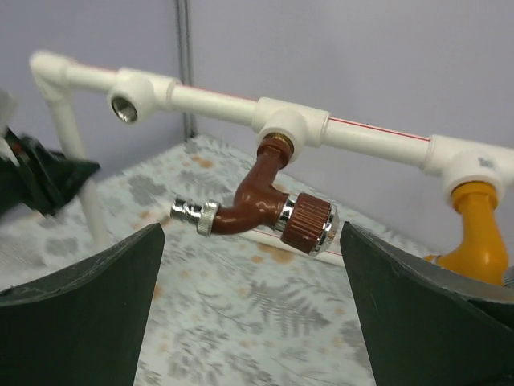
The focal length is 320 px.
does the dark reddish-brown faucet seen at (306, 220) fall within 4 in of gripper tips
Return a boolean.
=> True
